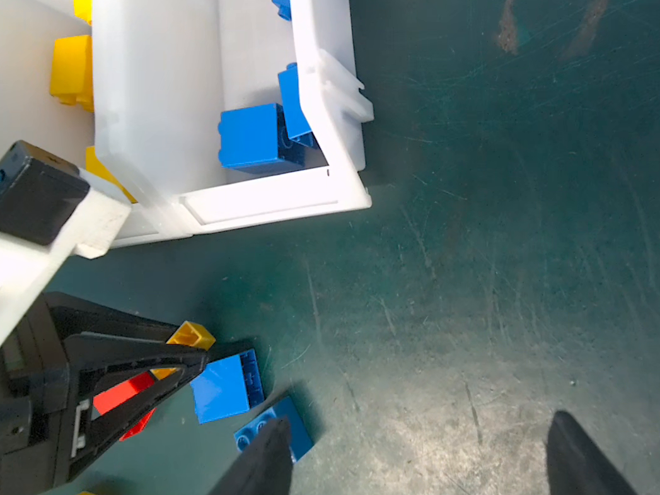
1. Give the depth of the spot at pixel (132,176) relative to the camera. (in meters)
0.251
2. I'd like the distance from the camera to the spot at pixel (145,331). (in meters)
0.285
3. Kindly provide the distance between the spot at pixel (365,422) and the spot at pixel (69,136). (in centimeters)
28.8
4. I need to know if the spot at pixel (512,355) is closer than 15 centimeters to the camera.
no
